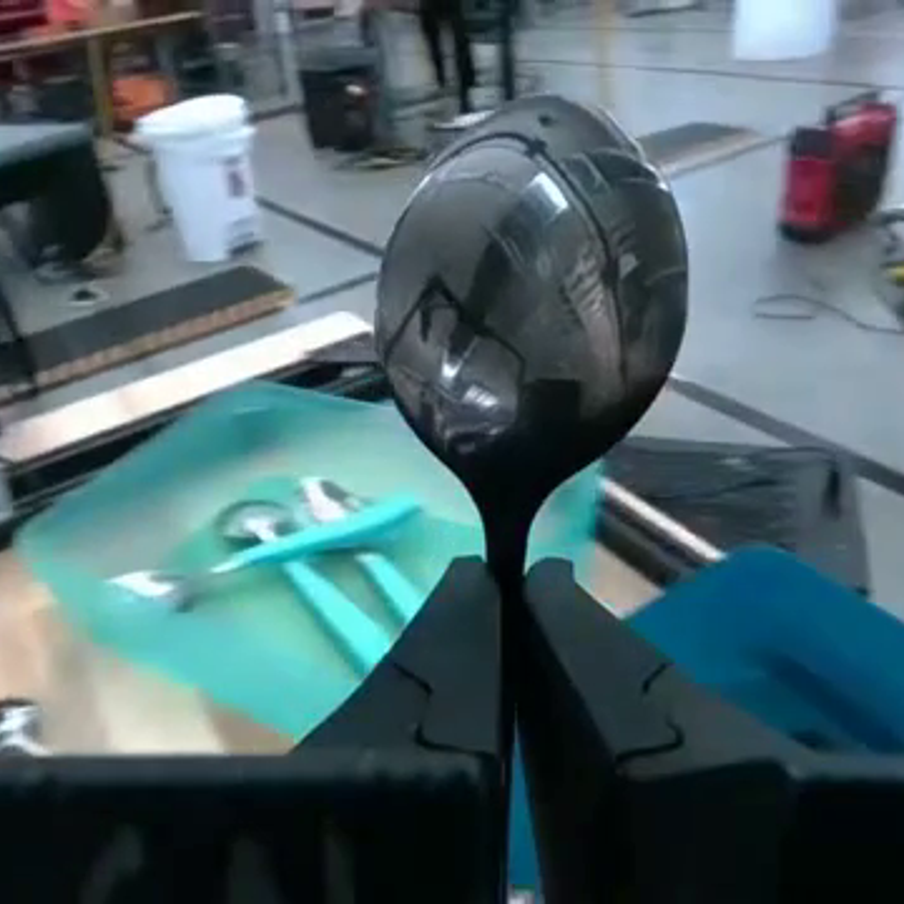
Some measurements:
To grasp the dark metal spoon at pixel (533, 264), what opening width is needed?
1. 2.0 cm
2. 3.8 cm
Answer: 2
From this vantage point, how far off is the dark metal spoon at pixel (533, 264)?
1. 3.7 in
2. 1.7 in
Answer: 1
